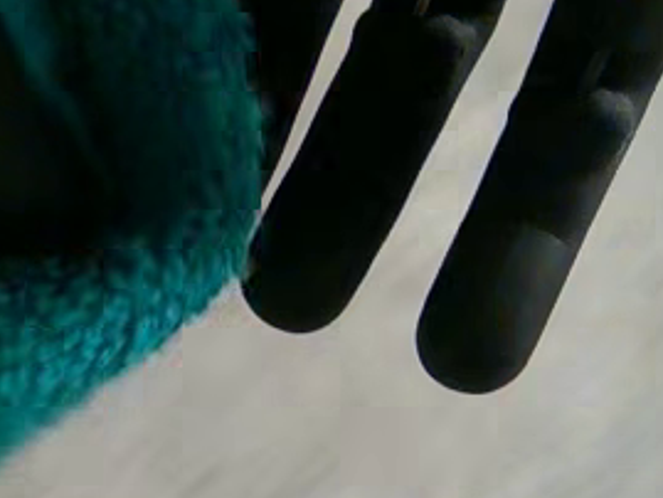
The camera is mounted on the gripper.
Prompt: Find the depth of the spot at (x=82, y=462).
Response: 52.4 centimeters

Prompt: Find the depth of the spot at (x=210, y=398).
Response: 57.5 centimeters

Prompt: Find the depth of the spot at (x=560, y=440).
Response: 67.0 centimeters

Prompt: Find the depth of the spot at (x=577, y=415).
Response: 68.5 centimeters

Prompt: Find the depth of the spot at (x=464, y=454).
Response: 63.4 centimeters

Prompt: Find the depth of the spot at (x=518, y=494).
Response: 63.9 centimeters

